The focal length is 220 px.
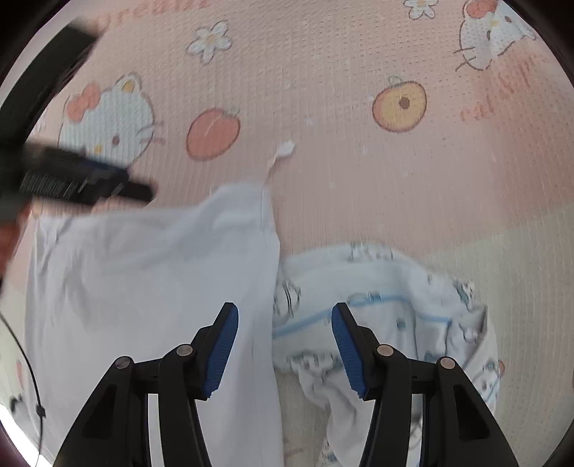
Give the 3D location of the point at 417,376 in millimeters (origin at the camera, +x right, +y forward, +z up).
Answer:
(47, 58, -47)

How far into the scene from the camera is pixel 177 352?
0.229ft

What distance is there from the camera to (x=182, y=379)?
2.20 inches

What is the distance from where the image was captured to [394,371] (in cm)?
6.0

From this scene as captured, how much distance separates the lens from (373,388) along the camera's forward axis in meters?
0.06

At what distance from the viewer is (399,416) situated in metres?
0.04

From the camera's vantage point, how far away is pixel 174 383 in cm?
5.4

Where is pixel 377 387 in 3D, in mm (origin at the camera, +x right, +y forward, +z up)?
(31, 59, -48)

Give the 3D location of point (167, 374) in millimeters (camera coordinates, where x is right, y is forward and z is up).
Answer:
(-40, 57, -43)

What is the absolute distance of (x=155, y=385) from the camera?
5.7 cm

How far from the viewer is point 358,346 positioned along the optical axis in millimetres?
80

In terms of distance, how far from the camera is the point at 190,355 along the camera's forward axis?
68 millimetres
